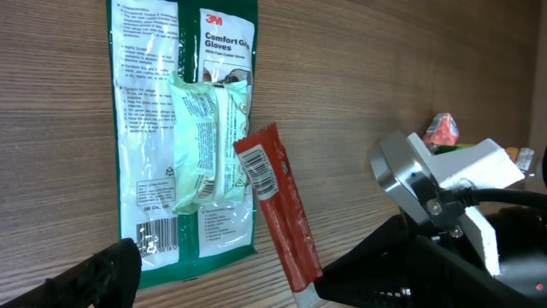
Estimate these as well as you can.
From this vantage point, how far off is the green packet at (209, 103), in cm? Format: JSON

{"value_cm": 23.0}

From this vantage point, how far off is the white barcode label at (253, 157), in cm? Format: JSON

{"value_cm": 17.0}

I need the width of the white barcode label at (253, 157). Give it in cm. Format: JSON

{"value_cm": 1.5}

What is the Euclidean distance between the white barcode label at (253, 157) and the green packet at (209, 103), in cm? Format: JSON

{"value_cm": 8.5}

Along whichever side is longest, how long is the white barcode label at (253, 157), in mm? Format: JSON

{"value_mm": 32}

